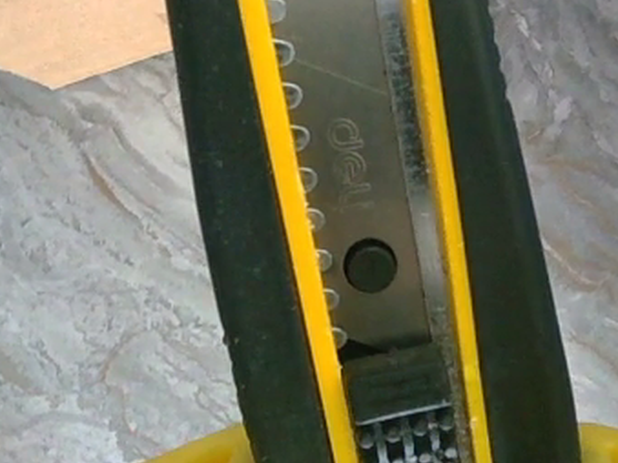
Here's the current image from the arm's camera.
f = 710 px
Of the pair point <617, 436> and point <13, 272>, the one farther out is point <13, 272>.
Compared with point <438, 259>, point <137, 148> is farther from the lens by 14.7 cm.
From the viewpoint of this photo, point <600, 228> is 23.6 cm away.
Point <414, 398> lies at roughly 7.8 cm from the camera.
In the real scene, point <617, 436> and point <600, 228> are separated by 17.1 cm, point to point.
